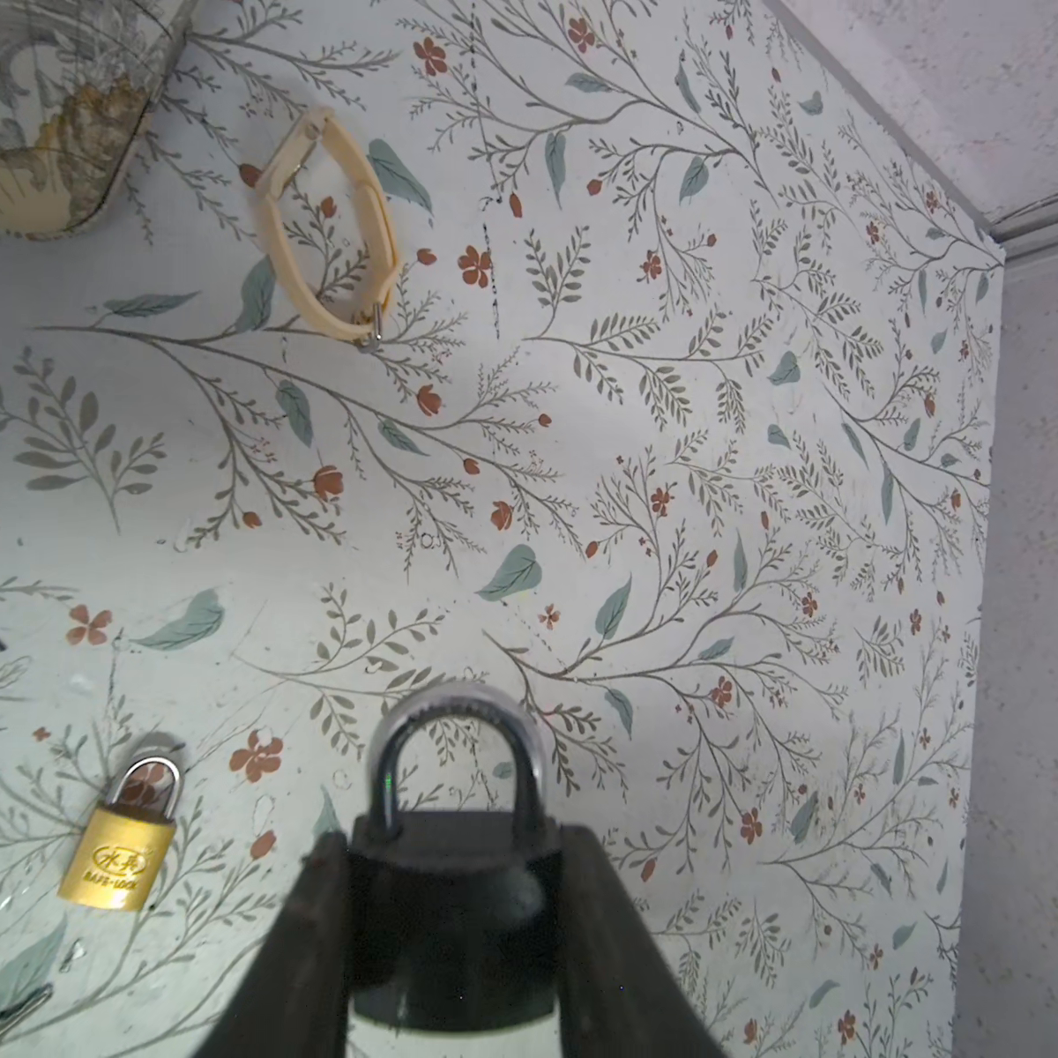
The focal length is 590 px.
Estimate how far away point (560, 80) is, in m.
0.28
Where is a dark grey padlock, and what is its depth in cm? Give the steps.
Pixel: (453, 875)
Endpoints: (351, 857), (560, 857)
Span in the image = 560 - 351 = 209 px
True span ≈ 3.0 cm
Distance = focal length * true span / span in the image = 590 * 3.0 / 209 = 8.5 cm
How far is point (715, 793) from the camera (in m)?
0.32
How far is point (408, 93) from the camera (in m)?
0.24
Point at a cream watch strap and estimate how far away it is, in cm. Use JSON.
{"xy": [318, 130], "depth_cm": 19.2}
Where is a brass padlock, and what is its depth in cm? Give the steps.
Pixel: (130, 831)
Endpoints: (91, 816), (166, 850)
Span in the image = sqrt((166 - 91)^2 + (850 - 816)^2) = 82 px
True span ≈ 2.4 cm
Distance = focal length * true span / span in the image = 590 * 2.4 / 82 = 17.3 cm
